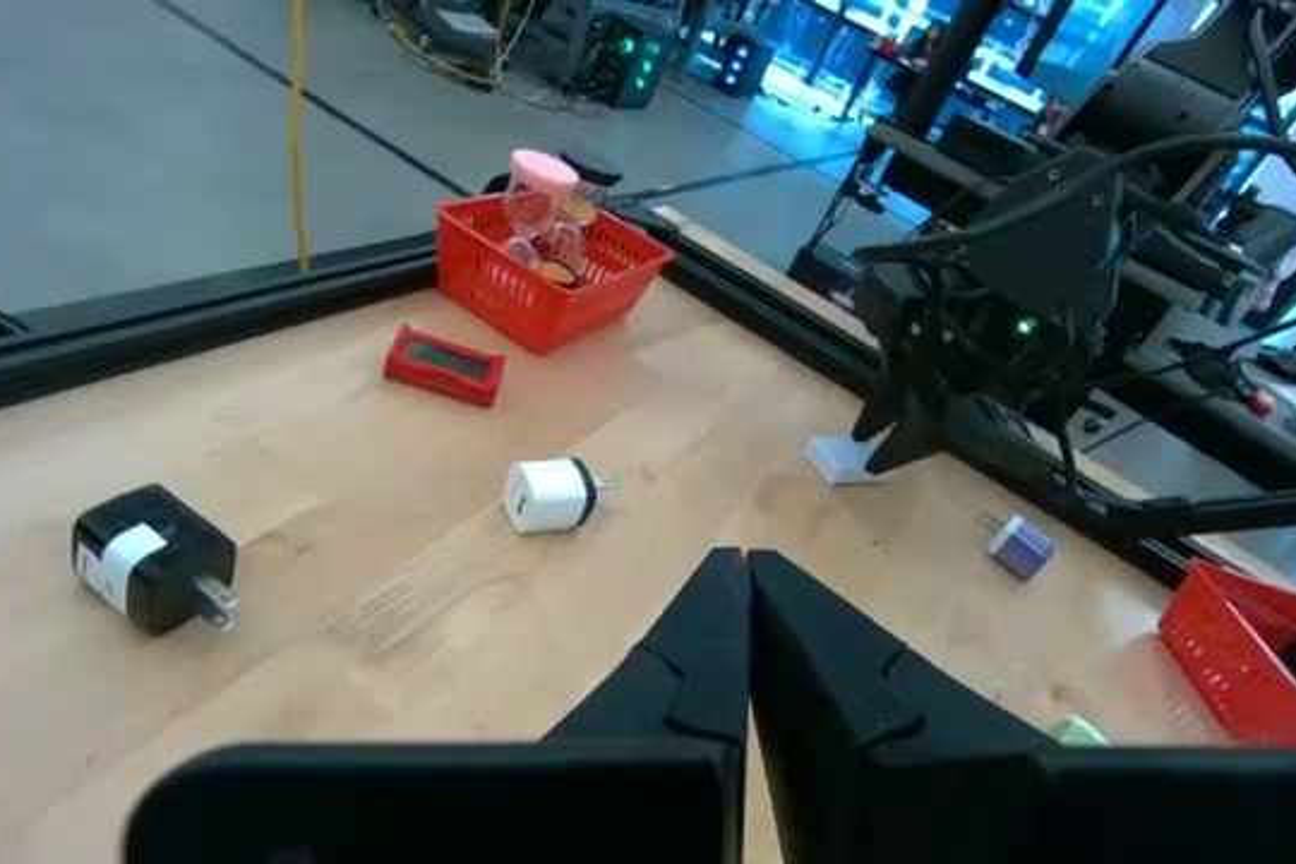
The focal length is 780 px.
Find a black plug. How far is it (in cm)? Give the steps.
Pixel: (150, 558)
Opposite edges: (87, 510), (231, 618)
Span in pixels = √((231 − 87)² + (618 − 510)²) = 180 px
Real span ≈ 5.8 cm
Depth = focal length × real span / span in pixels = 780 × 5.8 / 180 = 25.1 cm
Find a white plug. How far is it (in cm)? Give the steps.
Pixel: (543, 495)
Opposite edges: (502, 498), (595, 492)
Span in pixels = √((595 − 502)² + (498 − 492)²) = 93 px
Real span ≈ 4.5 cm
Depth = focal length × real span / span in pixels = 780 × 4.5 / 93 = 37.7 cm
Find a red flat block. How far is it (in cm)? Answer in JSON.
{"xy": [445, 361], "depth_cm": 43.6}
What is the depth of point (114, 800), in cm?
21.9
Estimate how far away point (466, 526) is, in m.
0.36
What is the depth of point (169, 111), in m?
2.38
